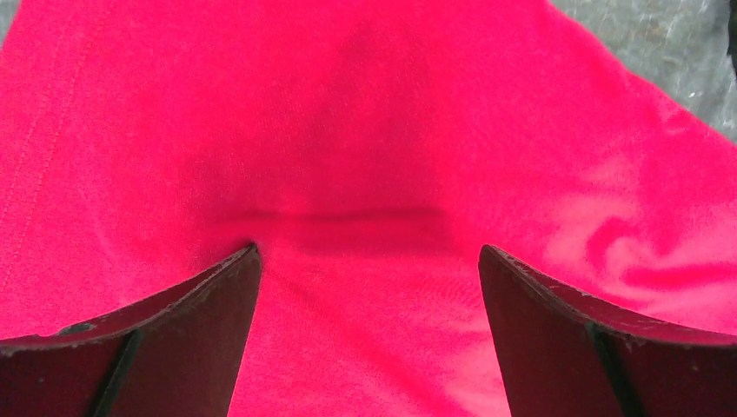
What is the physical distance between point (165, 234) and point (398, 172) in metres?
0.092

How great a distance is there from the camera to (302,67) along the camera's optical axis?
13.7 cm

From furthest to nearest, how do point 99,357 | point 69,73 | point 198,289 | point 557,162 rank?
point 557,162 → point 69,73 → point 198,289 → point 99,357

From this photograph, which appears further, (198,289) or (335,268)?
(335,268)

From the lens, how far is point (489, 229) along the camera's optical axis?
0.546 feet

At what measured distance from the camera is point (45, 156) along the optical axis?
126 millimetres

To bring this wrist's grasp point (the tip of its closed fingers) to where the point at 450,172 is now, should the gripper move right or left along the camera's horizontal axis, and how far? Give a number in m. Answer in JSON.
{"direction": "right", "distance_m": 0.034}

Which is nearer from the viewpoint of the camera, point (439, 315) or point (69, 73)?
point (69, 73)

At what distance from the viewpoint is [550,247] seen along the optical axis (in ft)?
0.570

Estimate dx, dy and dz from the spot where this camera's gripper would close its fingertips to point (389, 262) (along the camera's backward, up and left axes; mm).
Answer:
(-13, -4, -9)

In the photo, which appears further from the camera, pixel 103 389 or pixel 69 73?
pixel 69 73

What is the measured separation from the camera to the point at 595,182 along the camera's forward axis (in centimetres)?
17.2

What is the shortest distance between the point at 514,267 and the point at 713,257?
14.5 centimetres

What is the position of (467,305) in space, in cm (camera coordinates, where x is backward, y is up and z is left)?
(-17.0, -4.3, -4.2)

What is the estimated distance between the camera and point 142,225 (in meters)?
0.137

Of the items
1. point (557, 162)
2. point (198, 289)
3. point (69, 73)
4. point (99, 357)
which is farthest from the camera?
point (557, 162)

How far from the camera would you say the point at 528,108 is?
15.8 cm

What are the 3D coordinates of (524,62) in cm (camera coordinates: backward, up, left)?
(-15.3, 6.1, -6.2)

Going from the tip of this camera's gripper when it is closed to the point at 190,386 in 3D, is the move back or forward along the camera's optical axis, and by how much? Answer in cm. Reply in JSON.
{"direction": "back", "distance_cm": 5.8}

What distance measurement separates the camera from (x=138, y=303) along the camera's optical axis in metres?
0.091

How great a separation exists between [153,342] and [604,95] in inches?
7.38

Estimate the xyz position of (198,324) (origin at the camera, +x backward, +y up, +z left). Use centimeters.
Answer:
(-9.5, -2.9, 4.5)

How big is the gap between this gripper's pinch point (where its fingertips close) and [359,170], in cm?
3.4

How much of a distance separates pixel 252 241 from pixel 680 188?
199mm

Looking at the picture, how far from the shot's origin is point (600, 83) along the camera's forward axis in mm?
162

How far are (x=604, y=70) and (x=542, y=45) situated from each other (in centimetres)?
3.2
